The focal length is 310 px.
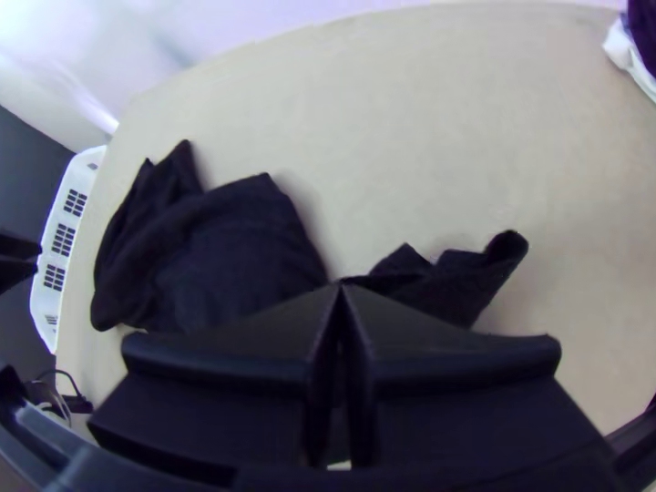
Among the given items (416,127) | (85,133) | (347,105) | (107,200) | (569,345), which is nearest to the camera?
(569,345)

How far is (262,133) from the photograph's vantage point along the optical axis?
1.082ft

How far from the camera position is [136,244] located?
29.6 cm

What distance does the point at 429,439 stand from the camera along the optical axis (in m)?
0.033

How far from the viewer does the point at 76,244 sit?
0.540 metres

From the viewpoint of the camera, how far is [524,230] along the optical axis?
18.7 centimetres

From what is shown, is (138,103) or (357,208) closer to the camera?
(357,208)

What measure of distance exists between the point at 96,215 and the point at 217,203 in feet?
1.443

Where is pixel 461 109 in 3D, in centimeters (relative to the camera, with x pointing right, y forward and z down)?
(11.4, 23.1, -11.4)

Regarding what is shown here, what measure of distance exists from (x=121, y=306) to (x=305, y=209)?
10.27 inches

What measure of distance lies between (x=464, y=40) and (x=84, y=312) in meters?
0.713

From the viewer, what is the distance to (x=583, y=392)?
13.9 centimetres

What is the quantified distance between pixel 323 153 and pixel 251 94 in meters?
0.168

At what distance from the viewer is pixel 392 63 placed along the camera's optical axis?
27.8cm

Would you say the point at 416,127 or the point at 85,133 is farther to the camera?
the point at 85,133

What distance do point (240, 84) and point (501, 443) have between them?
458 mm

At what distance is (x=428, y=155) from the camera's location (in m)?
0.234

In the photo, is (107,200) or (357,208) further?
(107,200)

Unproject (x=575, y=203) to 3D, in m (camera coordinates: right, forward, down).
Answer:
(0.177, 0.171, -0.025)

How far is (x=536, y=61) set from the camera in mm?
205

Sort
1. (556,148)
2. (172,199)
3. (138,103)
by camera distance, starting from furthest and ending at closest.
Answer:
1. (138,103)
2. (172,199)
3. (556,148)

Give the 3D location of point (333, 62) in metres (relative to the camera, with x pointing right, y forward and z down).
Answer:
(0.004, 0.316, -0.210)

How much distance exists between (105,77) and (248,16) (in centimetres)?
53.5
